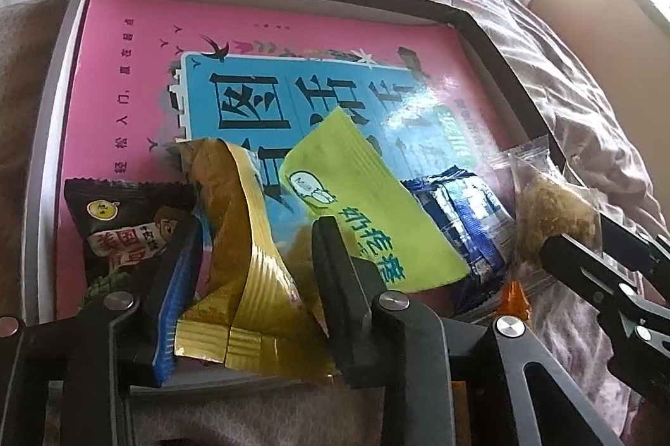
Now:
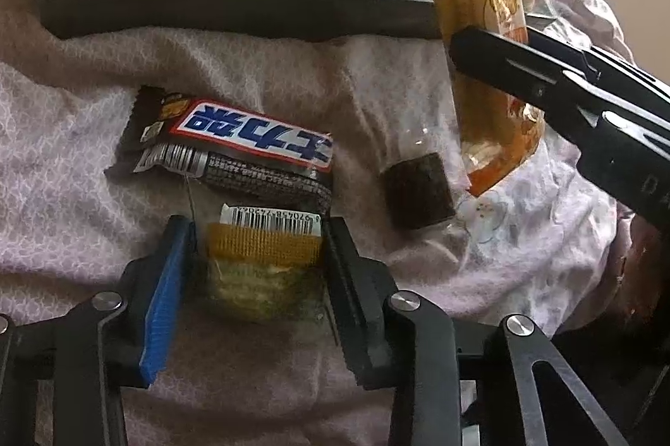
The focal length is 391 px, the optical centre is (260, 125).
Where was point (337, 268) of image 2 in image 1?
on the gripper
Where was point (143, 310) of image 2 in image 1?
on the gripper
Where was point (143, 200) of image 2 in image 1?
out of view
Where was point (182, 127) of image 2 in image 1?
out of view
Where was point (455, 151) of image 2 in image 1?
hidden
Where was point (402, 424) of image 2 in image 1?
on the gripper
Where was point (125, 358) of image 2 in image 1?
on the gripper
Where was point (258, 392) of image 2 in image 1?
out of view
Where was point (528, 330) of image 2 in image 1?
on the gripper
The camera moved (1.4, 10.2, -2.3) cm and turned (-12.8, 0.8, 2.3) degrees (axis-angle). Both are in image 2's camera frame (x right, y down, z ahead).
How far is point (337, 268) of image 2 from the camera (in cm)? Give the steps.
Same point in image 1: it moves with the camera, so can't triangulate
Estimated depth ≈ 8.9 cm
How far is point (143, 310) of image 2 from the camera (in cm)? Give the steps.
Same point in image 1: it moves with the camera, so can't triangulate
Estimated depth ≈ 7.1 cm
